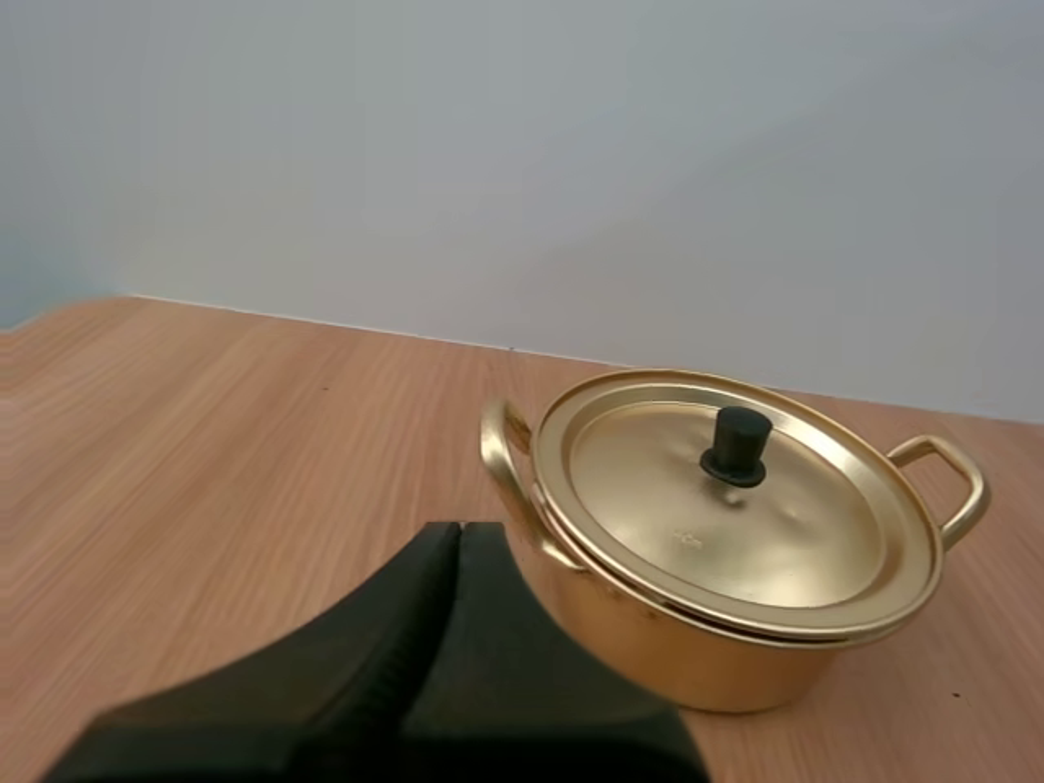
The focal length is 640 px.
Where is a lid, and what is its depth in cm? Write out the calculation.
Pixel: (747, 514)
Opposite edges: (536, 437), (938, 571)
Size in the image = sqrt((938 - 536)**2 + (571 - 437)**2) = 424 px
Physical size ~ 16.5 cm
Distance = focal length * physical size / size in the image = 640 * 16.5 / 424 = 24.9 cm
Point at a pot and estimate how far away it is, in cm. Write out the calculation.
Pixel: (720, 539)
Opposite edges: (494, 482), (924, 604)
Size in the image = sqrt((924 - 494)**2 + (604 - 482)**2) = 447 px
Physical size ~ 15.7 cm
Distance = focal length * physical size / size in the image = 640 * 15.7 / 447 = 22.5 cm
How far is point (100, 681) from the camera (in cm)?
23.0
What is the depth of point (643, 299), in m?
0.475
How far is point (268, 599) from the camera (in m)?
0.272
